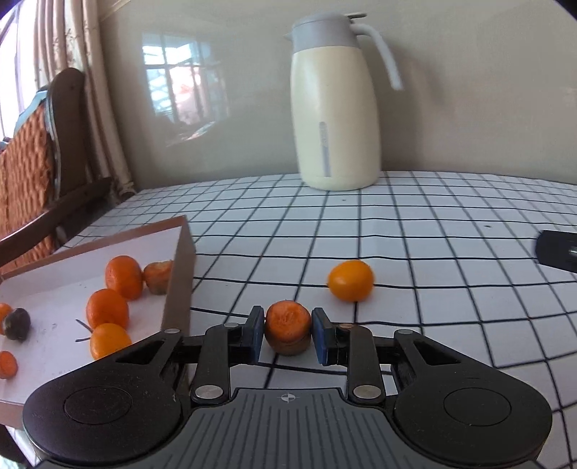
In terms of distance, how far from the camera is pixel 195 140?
54.1cm

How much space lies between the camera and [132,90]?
499mm

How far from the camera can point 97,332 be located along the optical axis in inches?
5.76

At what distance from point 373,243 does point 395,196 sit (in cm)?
13.0

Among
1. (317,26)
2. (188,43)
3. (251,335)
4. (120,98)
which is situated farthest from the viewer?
(120,98)

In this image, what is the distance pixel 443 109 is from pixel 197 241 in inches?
18.54

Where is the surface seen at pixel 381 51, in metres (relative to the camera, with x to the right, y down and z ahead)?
(0.127, -0.272, 0.279)

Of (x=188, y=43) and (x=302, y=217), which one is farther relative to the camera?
(x=188, y=43)

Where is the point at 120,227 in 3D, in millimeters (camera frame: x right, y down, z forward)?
(-293, -40, 406)

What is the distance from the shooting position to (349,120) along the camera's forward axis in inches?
13.04

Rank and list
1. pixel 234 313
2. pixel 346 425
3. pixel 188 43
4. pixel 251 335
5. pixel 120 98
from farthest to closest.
pixel 120 98
pixel 188 43
pixel 234 313
pixel 251 335
pixel 346 425

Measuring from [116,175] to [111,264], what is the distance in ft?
1.718

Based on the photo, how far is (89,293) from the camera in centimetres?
23.7

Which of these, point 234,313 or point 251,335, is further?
point 234,313

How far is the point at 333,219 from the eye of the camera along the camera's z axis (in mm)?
315

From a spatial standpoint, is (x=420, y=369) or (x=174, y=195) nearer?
(x=420, y=369)

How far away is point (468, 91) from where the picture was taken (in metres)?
0.349

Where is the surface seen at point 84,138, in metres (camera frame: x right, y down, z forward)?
(-0.524, -0.287, 0.499)

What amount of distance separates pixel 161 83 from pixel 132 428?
66.0cm

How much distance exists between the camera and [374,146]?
36.9cm

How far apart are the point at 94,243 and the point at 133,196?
38.3cm

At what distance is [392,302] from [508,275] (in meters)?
0.121

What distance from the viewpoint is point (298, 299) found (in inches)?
8.11
